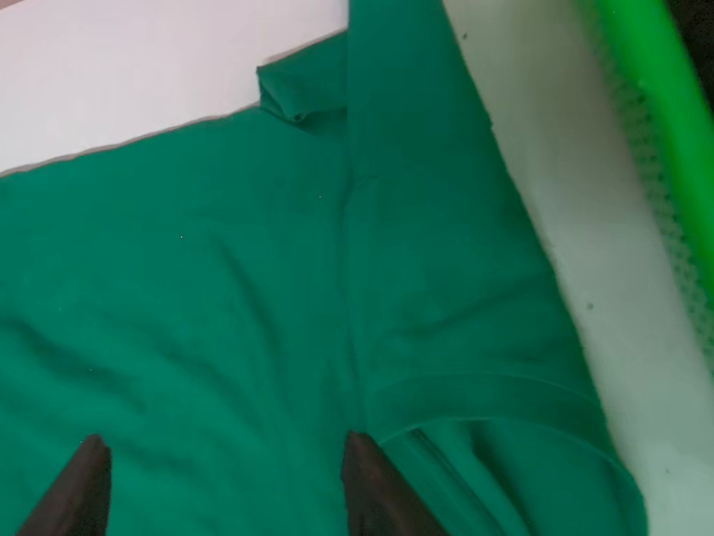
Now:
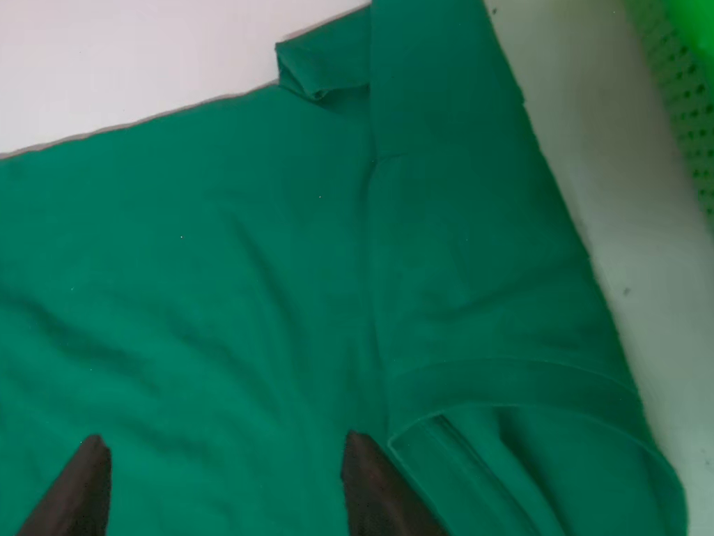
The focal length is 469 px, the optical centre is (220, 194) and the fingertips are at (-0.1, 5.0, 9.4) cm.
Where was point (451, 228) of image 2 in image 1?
[425, 248]
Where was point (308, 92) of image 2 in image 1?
[288, 114]
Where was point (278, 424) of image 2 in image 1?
[262, 440]
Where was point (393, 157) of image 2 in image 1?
[370, 178]
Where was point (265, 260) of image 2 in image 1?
[248, 279]
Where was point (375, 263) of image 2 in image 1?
[354, 281]
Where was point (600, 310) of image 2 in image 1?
[565, 325]
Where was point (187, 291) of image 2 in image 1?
[173, 309]
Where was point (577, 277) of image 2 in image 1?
[542, 293]
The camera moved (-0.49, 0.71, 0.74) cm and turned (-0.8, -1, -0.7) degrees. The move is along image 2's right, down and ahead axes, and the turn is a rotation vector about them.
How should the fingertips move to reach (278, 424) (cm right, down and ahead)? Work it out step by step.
Same point in image 1: (262, 440)
Lens distortion: small
Corrected for the turn = (262, 440) rotated by (0.8, 1, 0.7) degrees = (267, 433)
Shift in x = 267 - 278 = -11 px
Pixels from centre = 267 - 220 = 47 px
Depth = (focal length · move right - pixels from centre · move ahead) / shift = (469 · (-0.49) - 47 · 0.74) / (-11) = (-229.81 - 34.78) / (-11) = -264.59 / (-11) = 24.1 cm
Right of the camera ≈ 3.0 cm
Down from the camera ≈ 11.1 cm
Offset = (right, down, depth) - fingertips = (3.0, 11.1, 24.1) - (-0.1, 5.0, 9.4) = (3.1, 6.1, 14.7) cm
Between the fingers? no
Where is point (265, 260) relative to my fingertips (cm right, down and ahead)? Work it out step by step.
Same point in image 1: (248, 279)
Lens distortion: small, but non-square pixels can throw off triangulation
Depth by eye ≈ 25.8 cm
Right of the camera ≈ 2.5 cm
Down from the camera ≈ 3.4 cm
Offset = (right, down, depth) - fingertips = (2.5, 3.4, 25.8) - (-0.1, 5.0, 9.4) = (2.6, -1.6, 16.4) cm
Between the fingers? no
